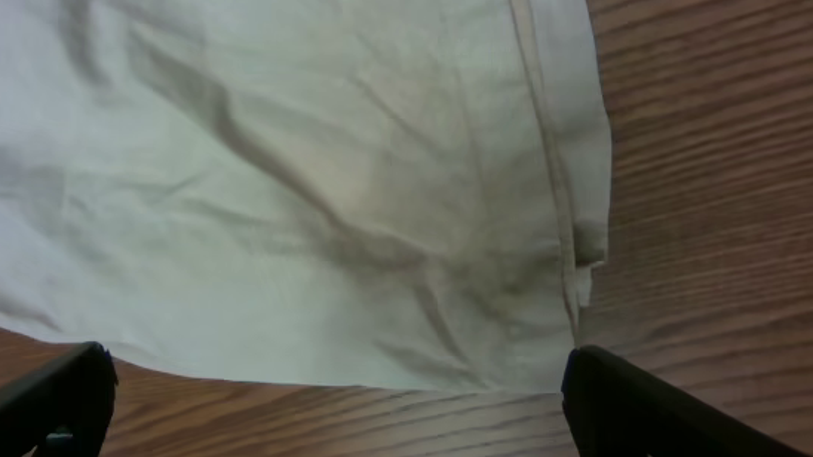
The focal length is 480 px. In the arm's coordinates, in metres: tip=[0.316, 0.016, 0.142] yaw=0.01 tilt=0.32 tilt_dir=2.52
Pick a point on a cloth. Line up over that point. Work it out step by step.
Cloth: at (239, 137)
Where the gripper would land: (419, 193)
Gap right in the image ≈ -0.098 m
Gap up in the image ≈ 0.024 m
Image right, in the arm's axes = (cos(yaw), sin(yaw)) = (cos(0.01), sin(0.01)) = (1.000, 0.010)
Image up, in the arm's axes = (-sin(yaw), cos(yaw)) = (-0.010, 1.000)
Move = gap right · image right + gap up · image up = -0.098 · (1.000, 0.010) + 0.024 · (-0.010, 1.000) = (-0.098, 0.023) m
Target = tip + move = (0.316, 0.016) + (-0.098, 0.023) = (0.218, 0.039) m
Length of the move = √((-0.098)² + 0.023²) = 0.101 m
Lined up before the move (within 0.02 m)? 0.101 ≥ 0.02, so no
